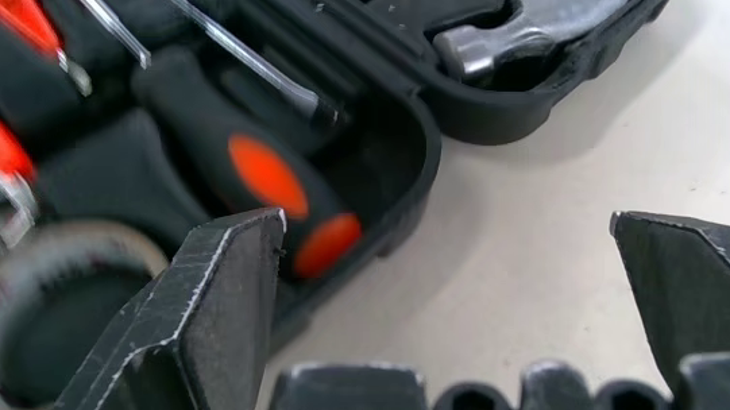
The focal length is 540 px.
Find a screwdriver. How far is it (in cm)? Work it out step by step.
Location: (246, 165)
Edge pixels: (212, 190), (269, 135)
Size in the image = sqrt((269 - 212)^2 + (190 - 135)^2) = 79 px
Actual size ≈ 2.2 cm
Depth = focal length * actual size / size in the image = 540 * 2.2 / 79 = 15.0 cm
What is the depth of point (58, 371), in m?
0.126
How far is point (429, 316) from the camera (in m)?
0.150
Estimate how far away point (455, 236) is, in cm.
16.3
